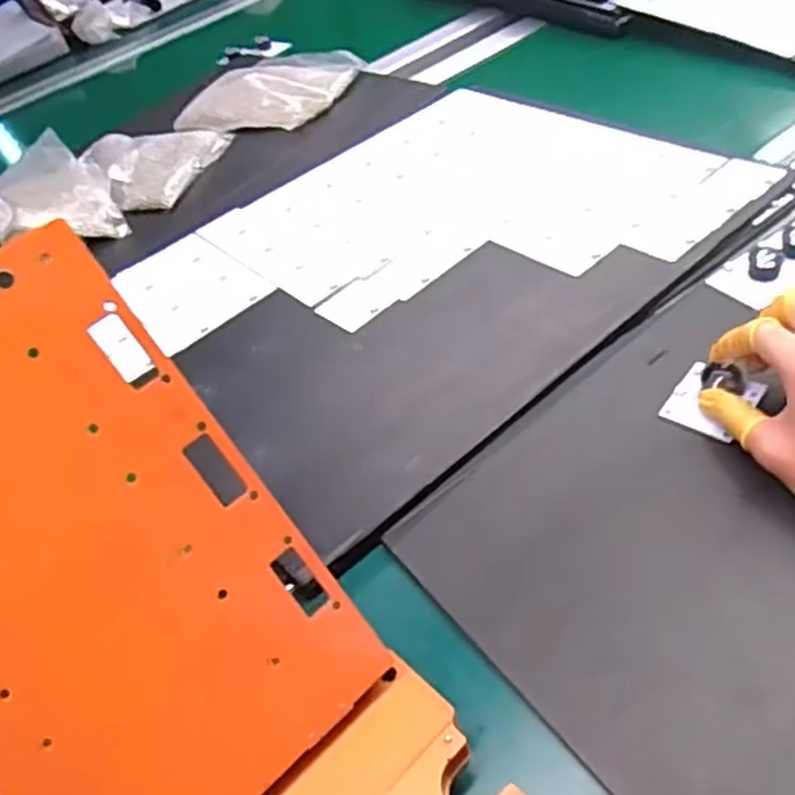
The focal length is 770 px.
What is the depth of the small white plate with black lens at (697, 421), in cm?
45.3
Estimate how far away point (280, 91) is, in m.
0.872
